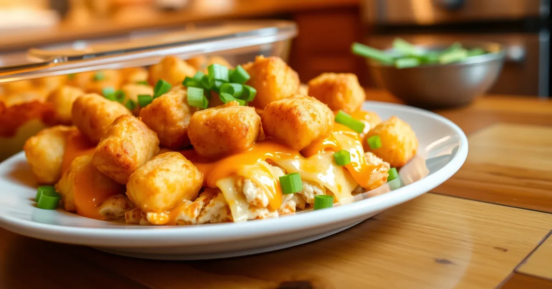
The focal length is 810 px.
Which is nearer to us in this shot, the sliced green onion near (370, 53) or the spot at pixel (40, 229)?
The spot at pixel (40, 229) is closest.

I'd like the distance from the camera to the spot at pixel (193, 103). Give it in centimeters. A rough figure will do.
40 cm or so.

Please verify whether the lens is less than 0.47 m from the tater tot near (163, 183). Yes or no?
Yes

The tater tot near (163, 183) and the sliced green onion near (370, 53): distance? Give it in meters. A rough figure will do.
~0.33 m

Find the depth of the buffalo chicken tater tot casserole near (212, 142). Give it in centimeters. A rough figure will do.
The depth is 36 cm.

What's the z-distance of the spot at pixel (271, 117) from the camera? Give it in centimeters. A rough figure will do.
I'd estimate 37 cm.

